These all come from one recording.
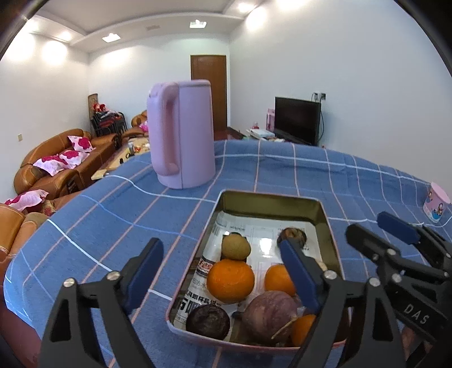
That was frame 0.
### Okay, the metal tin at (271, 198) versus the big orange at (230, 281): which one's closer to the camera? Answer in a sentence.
Between the metal tin at (271, 198) and the big orange at (230, 281), the one more in the foreground is the big orange.

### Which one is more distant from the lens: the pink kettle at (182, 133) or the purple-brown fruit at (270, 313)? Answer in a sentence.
Between the pink kettle at (182, 133) and the purple-brown fruit at (270, 313), the one lying at greater depth is the pink kettle.

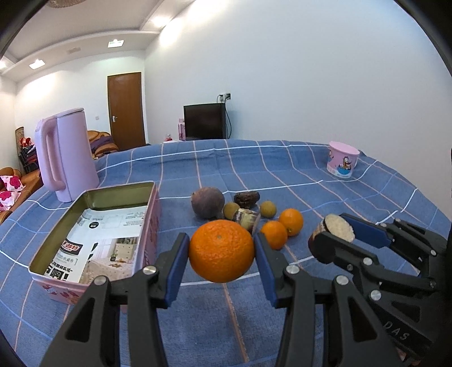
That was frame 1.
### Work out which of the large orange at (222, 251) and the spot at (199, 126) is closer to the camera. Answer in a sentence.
Depth-wise, of the large orange at (222, 251) and the spot at (199, 126), the nearer is the large orange at (222, 251).

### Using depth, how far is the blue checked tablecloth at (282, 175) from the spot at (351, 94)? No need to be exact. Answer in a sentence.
A string stretched from the blue checked tablecloth at (282, 175) to the spot at (351, 94) would measure 96 cm.

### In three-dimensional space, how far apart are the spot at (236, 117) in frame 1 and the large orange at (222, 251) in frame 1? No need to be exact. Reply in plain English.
Straight-line distance, the spot at (236, 117) in frame 1 to the large orange at (222, 251) in frame 1: 172 cm.

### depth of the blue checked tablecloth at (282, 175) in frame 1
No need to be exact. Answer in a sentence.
The blue checked tablecloth at (282, 175) in frame 1 sits 41 cm from the camera.

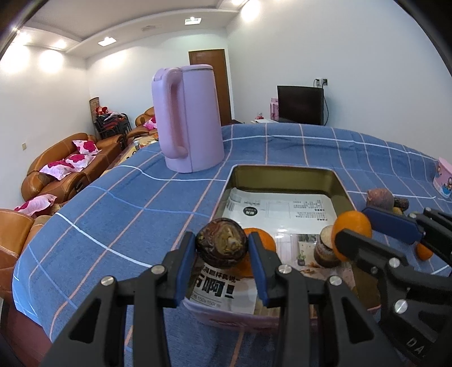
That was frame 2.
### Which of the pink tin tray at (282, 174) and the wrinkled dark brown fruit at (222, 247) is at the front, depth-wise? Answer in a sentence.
Of the pink tin tray at (282, 174) and the wrinkled dark brown fruit at (222, 247), the camera is closer to the wrinkled dark brown fruit.

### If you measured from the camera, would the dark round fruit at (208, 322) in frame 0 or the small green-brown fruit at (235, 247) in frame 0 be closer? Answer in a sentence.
In the depth comparison of the dark round fruit at (208, 322) in frame 0 and the small green-brown fruit at (235, 247) in frame 0, the closer one is the dark round fruit.

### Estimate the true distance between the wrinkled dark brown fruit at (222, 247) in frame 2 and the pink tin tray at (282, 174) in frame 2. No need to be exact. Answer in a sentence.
A string stretched from the wrinkled dark brown fruit at (222, 247) in frame 2 to the pink tin tray at (282, 174) in frame 2 would measure 17 cm.

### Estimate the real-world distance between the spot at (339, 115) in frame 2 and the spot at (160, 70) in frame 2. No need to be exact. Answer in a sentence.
The distance separating the spot at (339, 115) in frame 2 and the spot at (160, 70) in frame 2 is roughly 163 cm.

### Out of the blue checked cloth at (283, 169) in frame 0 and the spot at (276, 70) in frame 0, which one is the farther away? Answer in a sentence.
Comparing how far the blue checked cloth at (283, 169) in frame 0 and the spot at (276, 70) in frame 0 are from the camera, the farther is the spot at (276, 70) in frame 0.

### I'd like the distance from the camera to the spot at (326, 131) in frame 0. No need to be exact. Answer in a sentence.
By my estimate, the spot at (326, 131) in frame 0 is 138 cm from the camera.

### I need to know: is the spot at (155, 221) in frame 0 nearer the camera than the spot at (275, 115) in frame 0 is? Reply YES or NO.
YES

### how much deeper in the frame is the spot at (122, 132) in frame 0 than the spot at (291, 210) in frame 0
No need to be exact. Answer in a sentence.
With the spot at (291, 210) in frame 0 set to zero depth, the spot at (122, 132) in frame 0 sits at 296 cm.

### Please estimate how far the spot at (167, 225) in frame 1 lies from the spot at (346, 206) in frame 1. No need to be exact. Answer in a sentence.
Going straight from the spot at (167, 225) in frame 1 to the spot at (346, 206) in frame 1 covers 32 cm.

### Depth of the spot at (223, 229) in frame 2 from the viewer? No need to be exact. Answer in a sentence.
The distance between the lens and the spot at (223, 229) in frame 2 is 12 cm.

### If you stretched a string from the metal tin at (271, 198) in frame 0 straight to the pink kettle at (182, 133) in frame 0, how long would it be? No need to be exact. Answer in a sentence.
The distance separating the metal tin at (271, 198) in frame 0 and the pink kettle at (182, 133) in frame 0 is roughly 19 cm.

